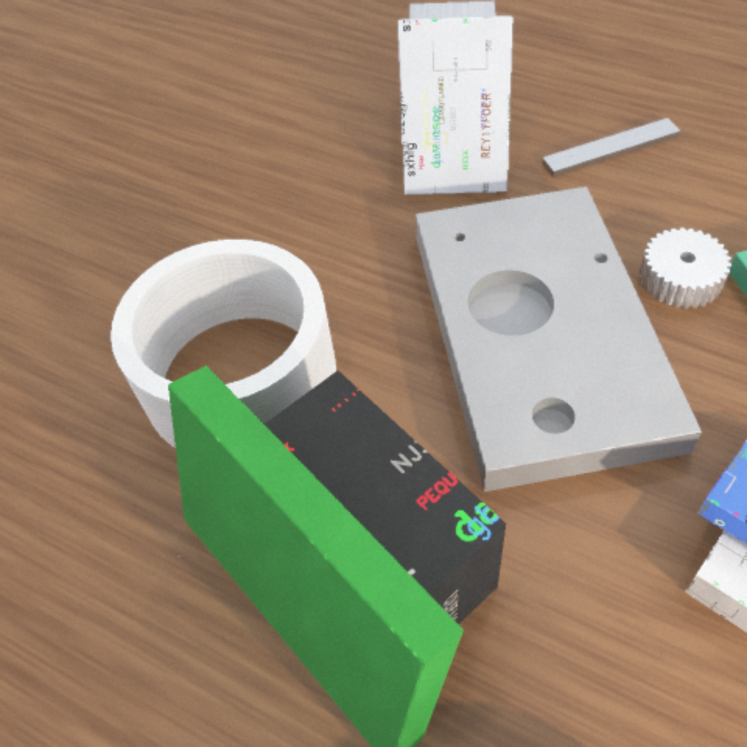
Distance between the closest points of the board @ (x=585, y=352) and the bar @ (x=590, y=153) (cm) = 3
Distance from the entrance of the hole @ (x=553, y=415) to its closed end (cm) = 1
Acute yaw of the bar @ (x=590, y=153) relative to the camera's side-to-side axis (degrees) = 21
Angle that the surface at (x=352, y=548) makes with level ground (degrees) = 13
